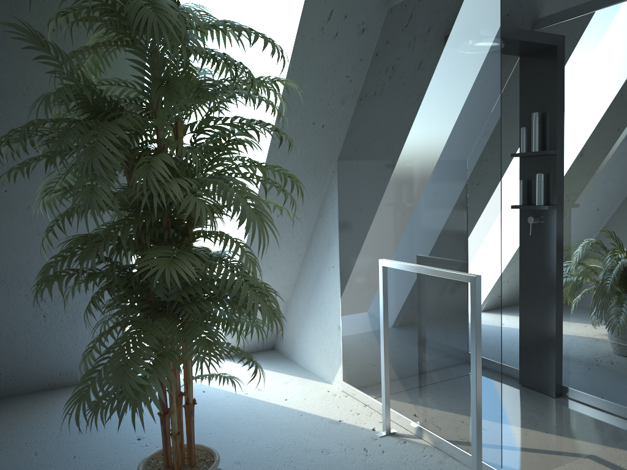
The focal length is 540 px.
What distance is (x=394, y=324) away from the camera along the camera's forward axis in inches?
108

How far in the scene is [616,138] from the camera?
2685 millimetres

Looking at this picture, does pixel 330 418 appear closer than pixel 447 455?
No

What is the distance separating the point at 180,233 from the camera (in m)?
1.76

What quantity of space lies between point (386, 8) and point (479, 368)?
1.71 metres

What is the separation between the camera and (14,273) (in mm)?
2744

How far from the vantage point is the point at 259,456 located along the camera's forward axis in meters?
2.47

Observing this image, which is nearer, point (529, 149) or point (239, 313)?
point (239, 313)

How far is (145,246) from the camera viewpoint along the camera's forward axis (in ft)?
6.02

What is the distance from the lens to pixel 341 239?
3.13 m

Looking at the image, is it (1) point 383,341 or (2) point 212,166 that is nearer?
(2) point 212,166

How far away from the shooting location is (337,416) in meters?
2.88

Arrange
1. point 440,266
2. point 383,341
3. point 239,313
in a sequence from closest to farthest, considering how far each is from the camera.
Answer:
point 239,313 → point 440,266 → point 383,341

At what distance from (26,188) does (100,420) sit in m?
1.30

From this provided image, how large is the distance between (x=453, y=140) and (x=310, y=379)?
187 cm

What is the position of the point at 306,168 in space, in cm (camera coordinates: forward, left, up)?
(307, 4, 38)

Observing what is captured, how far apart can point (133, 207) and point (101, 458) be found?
1407 millimetres

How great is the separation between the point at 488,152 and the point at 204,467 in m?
1.56

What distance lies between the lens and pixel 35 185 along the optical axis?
248cm

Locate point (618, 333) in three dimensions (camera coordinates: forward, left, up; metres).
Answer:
(2.75, -1.54, -0.50)

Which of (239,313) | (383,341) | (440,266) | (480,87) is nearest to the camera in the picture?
(239,313)

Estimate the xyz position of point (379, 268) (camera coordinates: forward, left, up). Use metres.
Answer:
(2.59, -0.31, -0.16)

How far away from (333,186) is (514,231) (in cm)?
114
